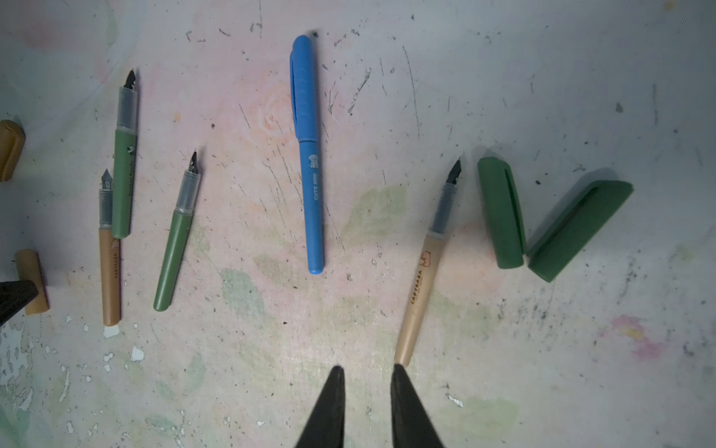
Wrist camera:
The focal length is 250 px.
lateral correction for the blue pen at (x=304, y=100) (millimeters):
left by 37
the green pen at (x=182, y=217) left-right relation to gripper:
left
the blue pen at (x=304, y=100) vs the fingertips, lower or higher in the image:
higher
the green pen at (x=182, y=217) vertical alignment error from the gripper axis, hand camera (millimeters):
up by 14
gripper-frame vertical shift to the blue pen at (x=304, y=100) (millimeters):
up by 87
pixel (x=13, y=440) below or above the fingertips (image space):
below
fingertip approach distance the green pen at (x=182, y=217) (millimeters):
109
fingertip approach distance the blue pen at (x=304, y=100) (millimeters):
111
